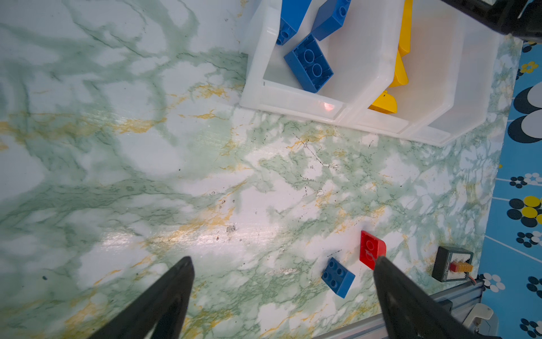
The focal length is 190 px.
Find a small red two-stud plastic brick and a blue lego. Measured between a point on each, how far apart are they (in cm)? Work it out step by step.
Small red two-stud plastic brick: pixel (373, 246), depth ≈ 28.5 cm
Blue lego: pixel (305, 59), depth ≈ 20.1 cm
Gap in the image plane ≈ 24.8 cm
Depth gap = 28.5 - 20.1 = 8.4 cm
Straight-line distance = sqrt(gap in the image plane^2 + depth gap^2) = sqrt(24.8^2 + 8.4^2) = 26.2 cm
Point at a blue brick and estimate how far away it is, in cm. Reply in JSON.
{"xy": [328, 12], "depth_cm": 19.9}
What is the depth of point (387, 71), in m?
0.177
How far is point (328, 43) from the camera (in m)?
0.237
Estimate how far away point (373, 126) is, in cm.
23.9
